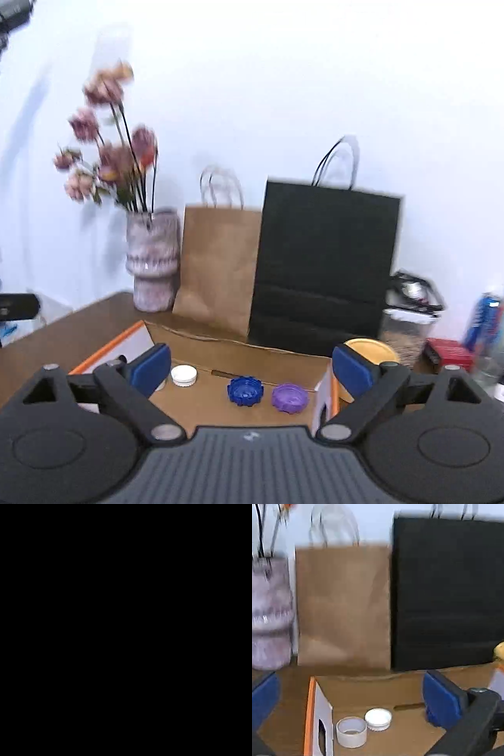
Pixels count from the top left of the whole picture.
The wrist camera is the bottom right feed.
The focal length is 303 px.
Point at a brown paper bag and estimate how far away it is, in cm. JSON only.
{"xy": [343, 607], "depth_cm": 63.7}
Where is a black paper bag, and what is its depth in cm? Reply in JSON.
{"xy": [450, 595], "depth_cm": 58.0}
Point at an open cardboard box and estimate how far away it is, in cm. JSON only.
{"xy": [378, 688], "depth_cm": 47.9}
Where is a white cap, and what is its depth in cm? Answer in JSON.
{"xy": [378, 719], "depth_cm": 43.3}
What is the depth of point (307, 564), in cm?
64.8
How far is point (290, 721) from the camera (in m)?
0.455
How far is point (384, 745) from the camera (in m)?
0.394
